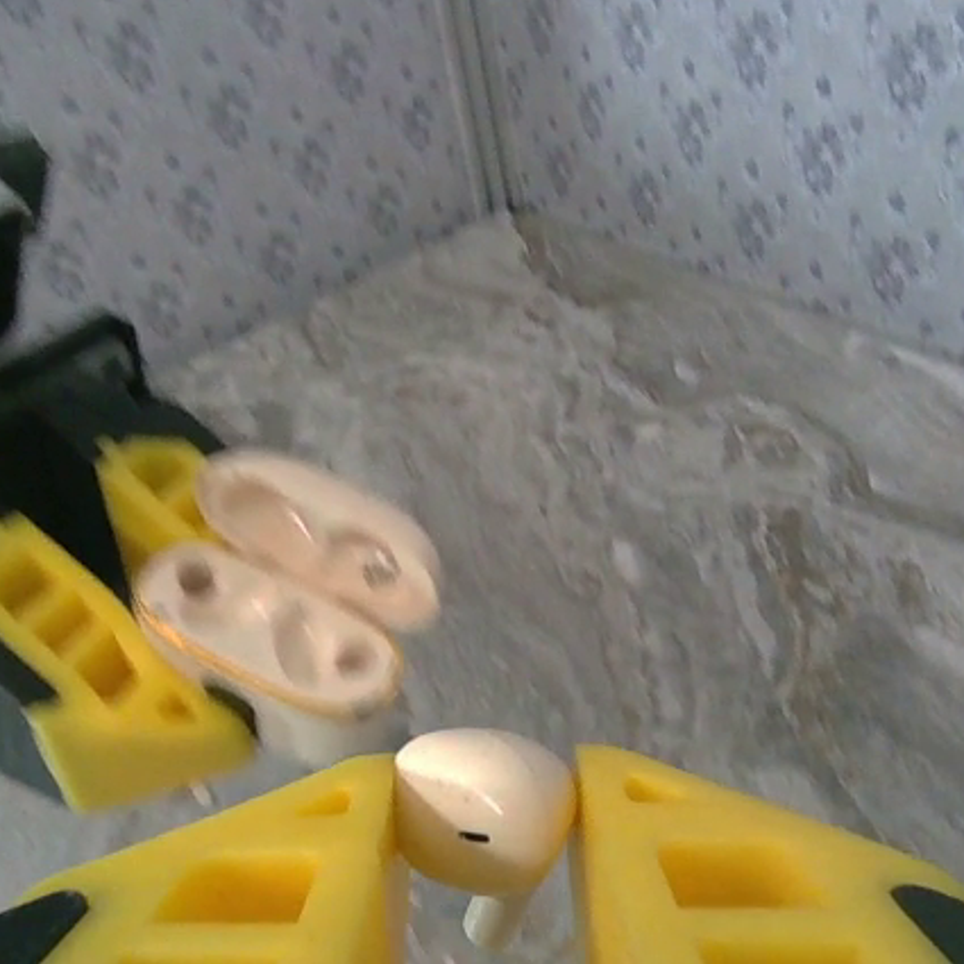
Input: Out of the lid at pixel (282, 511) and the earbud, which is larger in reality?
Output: The lid
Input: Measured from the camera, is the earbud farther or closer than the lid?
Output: Closer
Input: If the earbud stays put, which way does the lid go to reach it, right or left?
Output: Right
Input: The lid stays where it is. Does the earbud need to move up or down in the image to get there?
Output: Up
